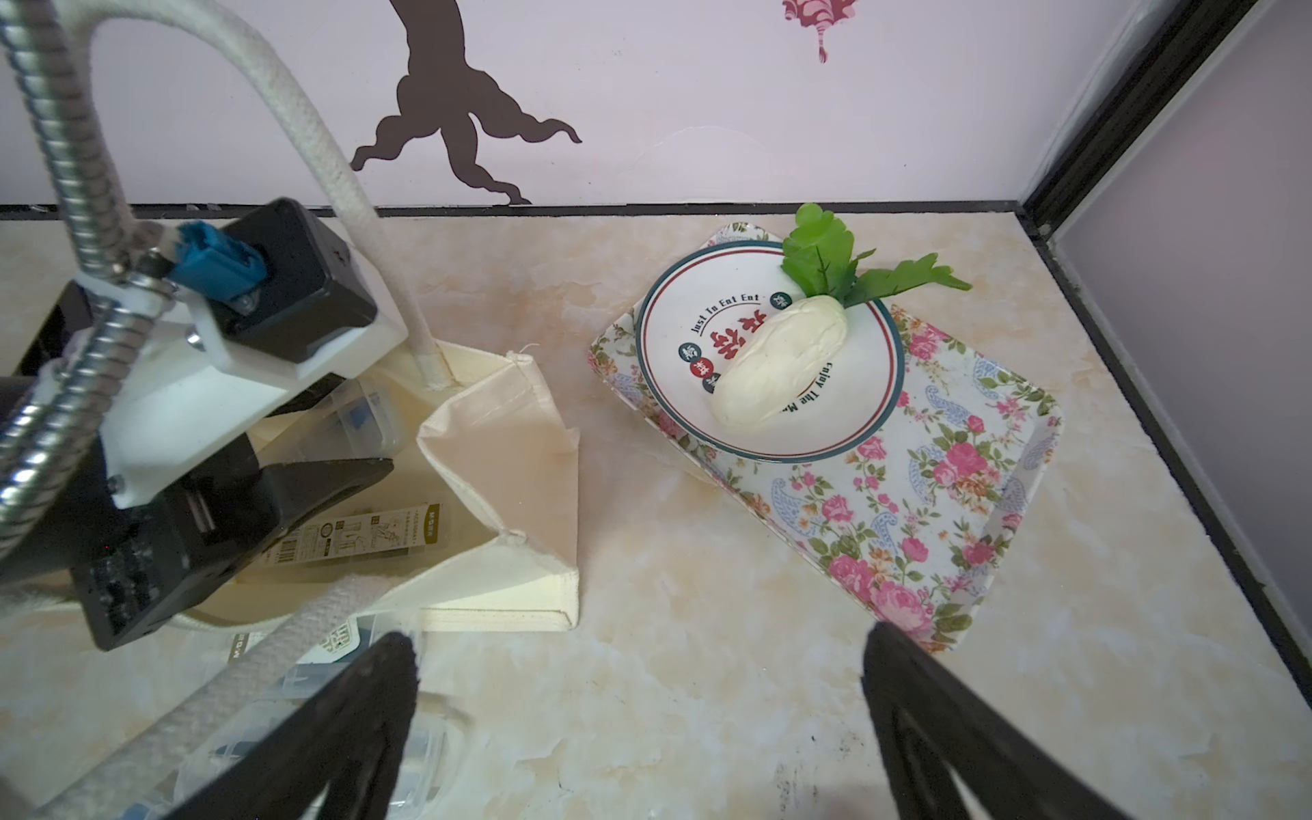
Q: Quick check: width of the white radish at (799, 337)?
A: 30 mm
B: 50 mm
A: B
Q: The white radish at (799, 337) — depth?
A: 943 mm
B: 658 mm
C: 321 mm
D: 459 mm
A: C
Q: which of the floral tray at (904, 514) and the plate at (713, 300) does the camera see from farther away
A: the floral tray
B: the plate
A: B
